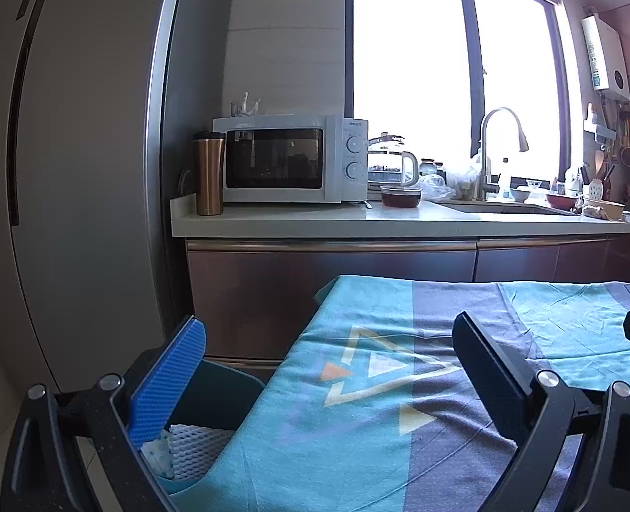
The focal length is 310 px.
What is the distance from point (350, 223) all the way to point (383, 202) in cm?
29.7

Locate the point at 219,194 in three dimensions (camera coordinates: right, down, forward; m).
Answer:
(-0.235, -0.147, 0.711)

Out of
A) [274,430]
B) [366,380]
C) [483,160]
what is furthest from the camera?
[483,160]

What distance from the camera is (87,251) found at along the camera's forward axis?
1.838 feet

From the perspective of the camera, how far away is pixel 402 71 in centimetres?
118.9

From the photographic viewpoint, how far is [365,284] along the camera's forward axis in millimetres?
519

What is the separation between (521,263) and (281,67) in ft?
3.64

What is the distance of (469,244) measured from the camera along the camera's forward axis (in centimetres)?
70.4

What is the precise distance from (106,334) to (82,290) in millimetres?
123

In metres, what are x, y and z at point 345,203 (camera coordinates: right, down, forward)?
(0.093, -0.159, 0.910)

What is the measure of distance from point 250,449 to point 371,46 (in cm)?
148.9

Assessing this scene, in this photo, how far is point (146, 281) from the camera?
58.9 centimetres

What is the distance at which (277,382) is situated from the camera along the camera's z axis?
0.916 feet

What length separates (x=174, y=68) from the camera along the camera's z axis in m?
0.58

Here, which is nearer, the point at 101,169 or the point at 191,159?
the point at 101,169

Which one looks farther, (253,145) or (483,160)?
(483,160)

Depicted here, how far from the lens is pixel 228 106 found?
108.2 cm

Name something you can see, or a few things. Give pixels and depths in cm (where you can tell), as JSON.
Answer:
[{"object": "tall grey fridge", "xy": [78, 156], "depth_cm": 50.1}, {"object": "sink tap", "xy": [484, 148], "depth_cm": 111.0}, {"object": "copper tumbler", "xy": [210, 173], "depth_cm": 68.1}, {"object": "microwave", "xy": [292, 158], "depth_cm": 80.7}, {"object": "crumpled pale wrapper", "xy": [160, 452]}, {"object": "teal bin", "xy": [227, 384], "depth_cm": 36.3}]
